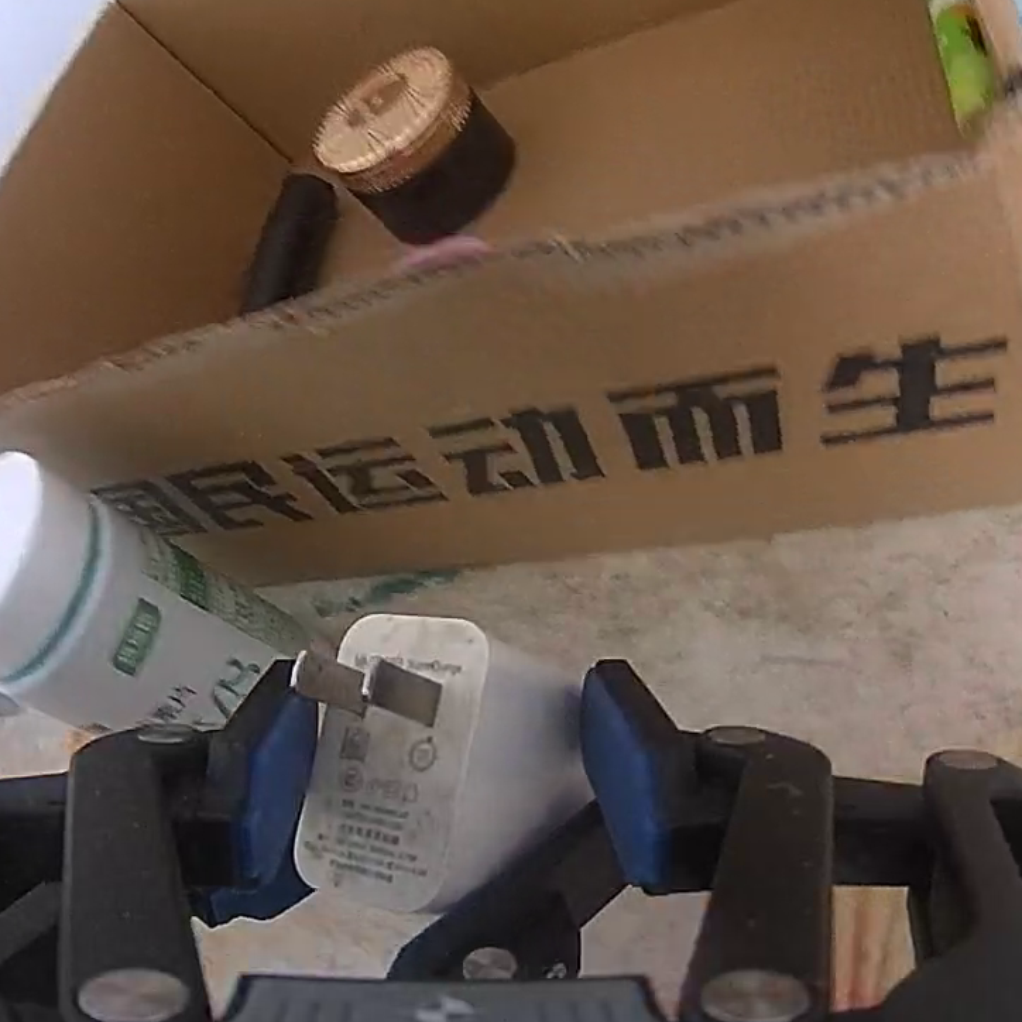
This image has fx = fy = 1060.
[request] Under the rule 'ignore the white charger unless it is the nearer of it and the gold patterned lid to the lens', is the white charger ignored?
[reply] No
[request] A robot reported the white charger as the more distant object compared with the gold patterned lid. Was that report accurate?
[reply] No
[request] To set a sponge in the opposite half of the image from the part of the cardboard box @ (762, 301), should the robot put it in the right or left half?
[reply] Left
